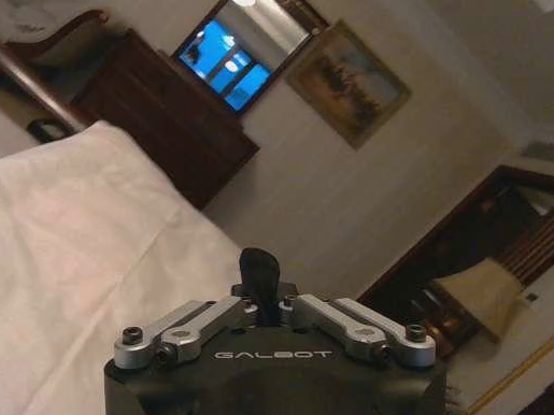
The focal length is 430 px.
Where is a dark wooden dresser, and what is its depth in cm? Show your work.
Position in the image: (141, 90)
Endpoints: (103, 65), (233, 173)
Size in the image = sqrt((233 - 103)^2 + (173 - 65)^2) = 169 px
Real size: about 111.5 cm
Distance from the camera = focal length * real size / size in the image = 430 * 111.5 / 169 = 283.7 cm
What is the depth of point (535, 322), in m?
2.194
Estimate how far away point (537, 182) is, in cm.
296.7
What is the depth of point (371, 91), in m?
3.321
